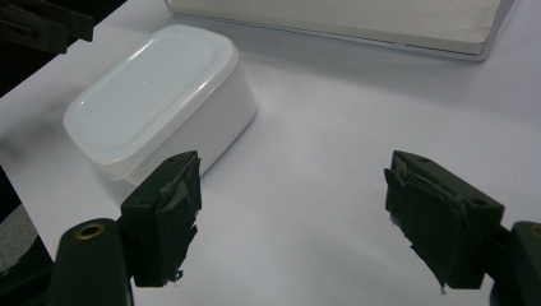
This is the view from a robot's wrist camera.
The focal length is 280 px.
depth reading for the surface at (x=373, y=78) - 22.0 centimeters
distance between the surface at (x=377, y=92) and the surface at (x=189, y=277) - 18.7 centimeters
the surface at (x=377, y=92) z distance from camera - 21.2 centimeters
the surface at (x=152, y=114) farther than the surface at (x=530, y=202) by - 3.8 centimeters
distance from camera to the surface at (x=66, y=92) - 37.4 centimeters
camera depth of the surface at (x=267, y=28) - 30.8 centimeters
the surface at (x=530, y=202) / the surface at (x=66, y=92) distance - 48.3 centimeters
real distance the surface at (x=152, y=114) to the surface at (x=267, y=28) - 18.6 centimeters
